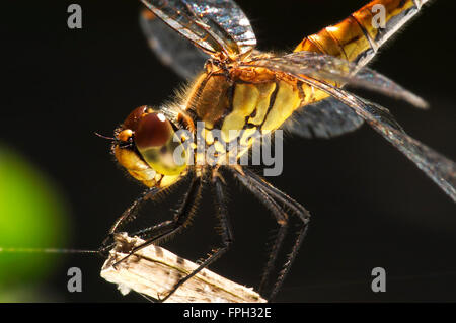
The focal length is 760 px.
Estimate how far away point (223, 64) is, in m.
0.060
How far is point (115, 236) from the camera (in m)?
0.057
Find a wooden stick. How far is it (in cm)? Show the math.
Position in the image: (166, 273)
Edge pixels: (107, 259), (263, 302)
Size in pixels = √((263 − 107)² + (302 − 259)²) = 162 px
True size ≈ 1.2 cm
Depth = focal length × true size / size in pixels = 760 × 1.2 / 162 = 5.6 cm
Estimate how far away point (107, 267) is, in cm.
5.5
